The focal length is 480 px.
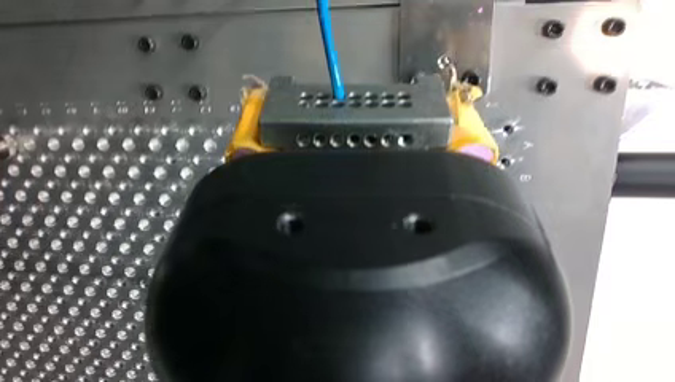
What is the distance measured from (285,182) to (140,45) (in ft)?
0.880

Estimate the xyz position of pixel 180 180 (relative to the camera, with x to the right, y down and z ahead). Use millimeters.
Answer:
(-110, -11, 338)

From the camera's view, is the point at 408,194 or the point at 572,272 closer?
the point at 408,194

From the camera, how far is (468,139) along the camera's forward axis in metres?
0.125

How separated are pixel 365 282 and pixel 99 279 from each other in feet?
1.224

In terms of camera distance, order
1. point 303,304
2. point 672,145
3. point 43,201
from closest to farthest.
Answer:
point 303,304, point 672,145, point 43,201

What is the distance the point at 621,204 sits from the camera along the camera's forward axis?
12.54 inches

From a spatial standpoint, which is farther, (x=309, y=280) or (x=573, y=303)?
(x=573, y=303)

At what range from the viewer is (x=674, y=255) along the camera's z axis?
12.67 inches

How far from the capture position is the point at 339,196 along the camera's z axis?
81mm

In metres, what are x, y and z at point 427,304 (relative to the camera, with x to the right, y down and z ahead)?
(0.013, 0.015, 0.067)

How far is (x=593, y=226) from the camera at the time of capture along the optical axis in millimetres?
296

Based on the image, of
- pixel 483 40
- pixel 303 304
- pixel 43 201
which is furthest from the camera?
pixel 43 201

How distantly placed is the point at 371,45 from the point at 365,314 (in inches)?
9.53

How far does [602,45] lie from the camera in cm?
26.1

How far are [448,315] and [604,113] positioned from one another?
0.836ft

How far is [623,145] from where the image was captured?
0.309m

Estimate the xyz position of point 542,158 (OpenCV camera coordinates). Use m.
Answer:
(0.123, -0.022, 0.288)

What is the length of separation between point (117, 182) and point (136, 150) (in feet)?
0.103

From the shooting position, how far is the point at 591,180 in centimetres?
28.7

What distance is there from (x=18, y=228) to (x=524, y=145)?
0.380 meters

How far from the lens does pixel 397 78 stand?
287 millimetres

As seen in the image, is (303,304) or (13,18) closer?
(303,304)
